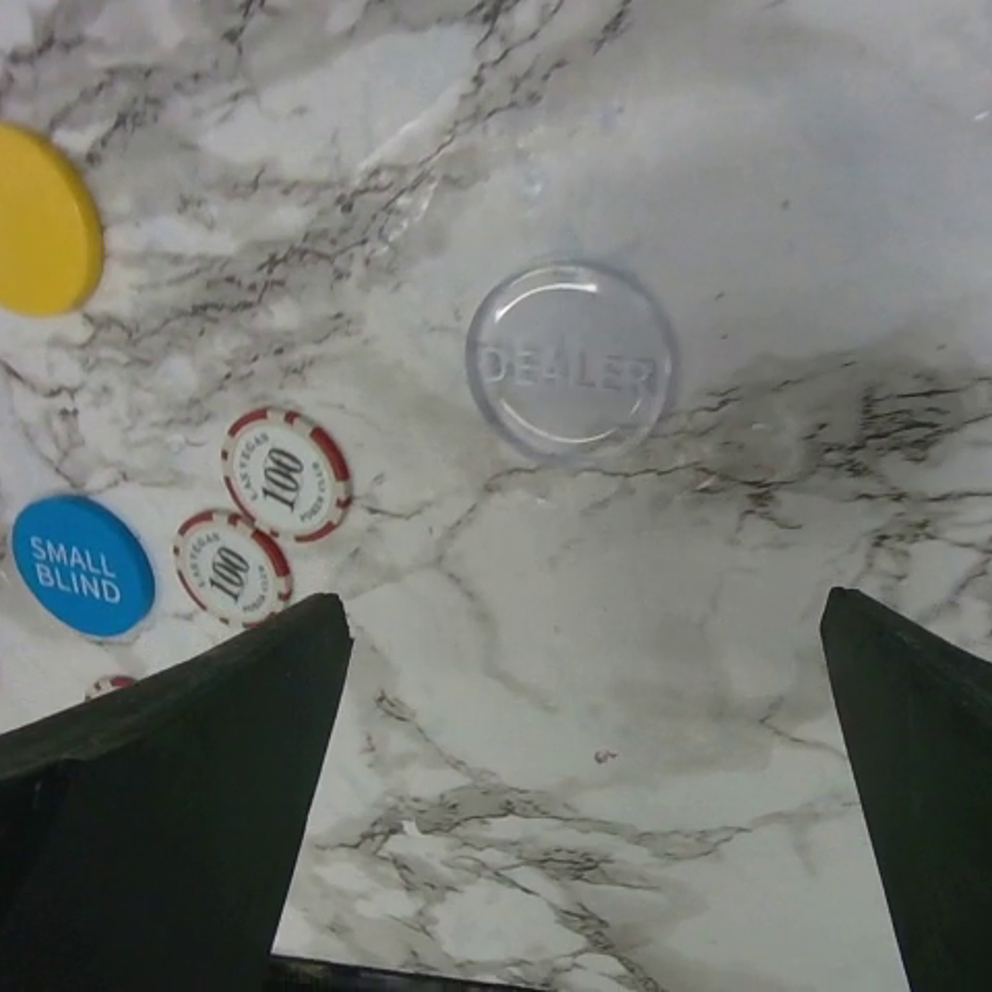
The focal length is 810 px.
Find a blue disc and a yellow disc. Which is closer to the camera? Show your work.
Blue disc: at (85, 567), depth ≈ 26.1 cm
Yellow disc: at (25, 232), depth ≈ 21.8 cm
Depths: 21.8 < 26.1
Closer: yellow disc
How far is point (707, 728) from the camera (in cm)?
23.0
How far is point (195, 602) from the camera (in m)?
0.260
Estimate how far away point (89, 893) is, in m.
0.075
